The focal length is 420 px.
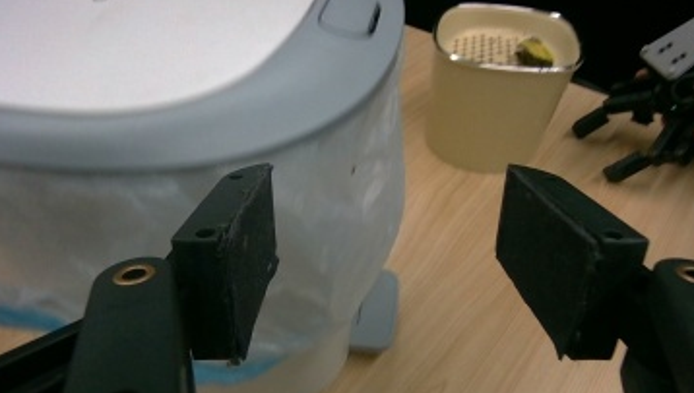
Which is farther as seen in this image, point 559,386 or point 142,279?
point 559,386

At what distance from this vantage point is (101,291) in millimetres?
70

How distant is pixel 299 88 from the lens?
0.434 feet

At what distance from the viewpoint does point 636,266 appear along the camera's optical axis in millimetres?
72

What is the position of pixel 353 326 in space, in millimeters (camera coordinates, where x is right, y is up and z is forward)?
(5, -96, 307)

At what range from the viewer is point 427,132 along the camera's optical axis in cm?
49.3

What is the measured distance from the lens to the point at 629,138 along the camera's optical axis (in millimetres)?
507

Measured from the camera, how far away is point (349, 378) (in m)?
0.31

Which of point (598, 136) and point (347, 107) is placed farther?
point (598, 136)

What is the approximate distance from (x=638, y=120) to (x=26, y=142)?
0.58 m

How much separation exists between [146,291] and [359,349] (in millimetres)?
257

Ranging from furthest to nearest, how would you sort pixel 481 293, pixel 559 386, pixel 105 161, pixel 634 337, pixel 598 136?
pixel 598 136 > pixel 481 293 > pixel 559 386 > pixel 105 161 > pixel 634 337

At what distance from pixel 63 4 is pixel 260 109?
0.11 m

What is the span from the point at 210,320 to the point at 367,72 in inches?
3.72

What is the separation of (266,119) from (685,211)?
478 millimetres

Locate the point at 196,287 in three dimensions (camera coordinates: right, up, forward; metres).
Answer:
(-0.028, -0.017, 0.078)

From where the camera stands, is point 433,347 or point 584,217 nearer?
point 584,217

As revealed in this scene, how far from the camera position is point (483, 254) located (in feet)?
1.27

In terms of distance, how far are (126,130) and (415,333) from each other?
0.903 ft

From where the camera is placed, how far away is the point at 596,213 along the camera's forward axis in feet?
0.26

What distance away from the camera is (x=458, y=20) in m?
0.47

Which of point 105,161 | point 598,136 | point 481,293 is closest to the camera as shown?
point 105,161

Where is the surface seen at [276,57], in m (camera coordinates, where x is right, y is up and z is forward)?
(-0.023, 0.046, 0.141)
